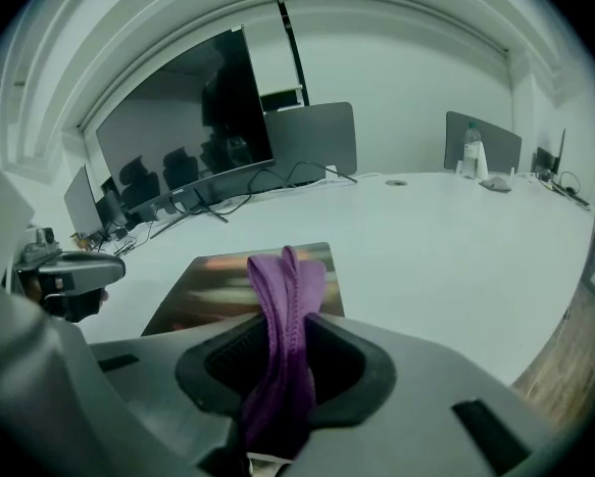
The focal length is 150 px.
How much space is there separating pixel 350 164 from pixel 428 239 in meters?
0.378

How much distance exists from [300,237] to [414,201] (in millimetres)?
270

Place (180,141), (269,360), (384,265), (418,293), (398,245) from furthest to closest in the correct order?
(180,141), (398,245), (384,265), (418,293), (269,360)

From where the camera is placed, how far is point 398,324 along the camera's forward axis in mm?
111

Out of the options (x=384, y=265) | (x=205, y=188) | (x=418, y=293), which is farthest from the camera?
(x=205, y=188)

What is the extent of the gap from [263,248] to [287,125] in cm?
39.5

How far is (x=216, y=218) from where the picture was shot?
0.421m

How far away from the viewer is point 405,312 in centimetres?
11.7

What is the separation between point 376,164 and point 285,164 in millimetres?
539

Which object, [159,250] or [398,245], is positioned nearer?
[398,245]

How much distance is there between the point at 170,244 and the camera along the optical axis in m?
0.331

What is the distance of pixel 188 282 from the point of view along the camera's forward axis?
196 mm

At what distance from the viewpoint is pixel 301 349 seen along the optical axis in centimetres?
9.5

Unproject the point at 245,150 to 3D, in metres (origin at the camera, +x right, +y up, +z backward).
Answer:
(-0.123, 0.210, -0.326)

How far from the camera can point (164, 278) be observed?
8.57 inches

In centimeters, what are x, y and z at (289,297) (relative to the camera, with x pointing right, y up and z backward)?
(-0.5, -4.1, -10.3)

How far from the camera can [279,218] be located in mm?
334

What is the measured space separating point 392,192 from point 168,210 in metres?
0.815

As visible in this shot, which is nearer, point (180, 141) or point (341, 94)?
point (180, 141)

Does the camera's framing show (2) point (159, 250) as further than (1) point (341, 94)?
No

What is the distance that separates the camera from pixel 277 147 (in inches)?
17.39

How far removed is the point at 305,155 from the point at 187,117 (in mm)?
354

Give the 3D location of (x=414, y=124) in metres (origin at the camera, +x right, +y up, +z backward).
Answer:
(0.627, 0.596, -0.590)
